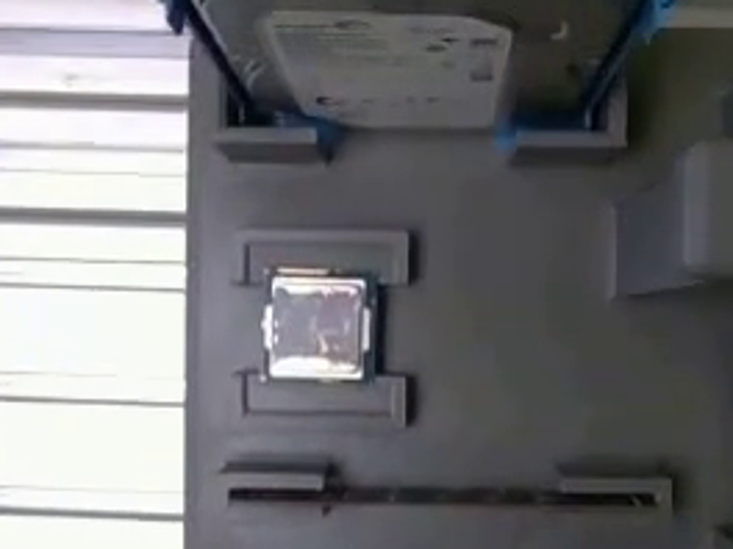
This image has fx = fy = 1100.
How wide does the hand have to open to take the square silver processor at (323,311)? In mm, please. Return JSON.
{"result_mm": 35}
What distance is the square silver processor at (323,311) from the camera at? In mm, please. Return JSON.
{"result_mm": 355}
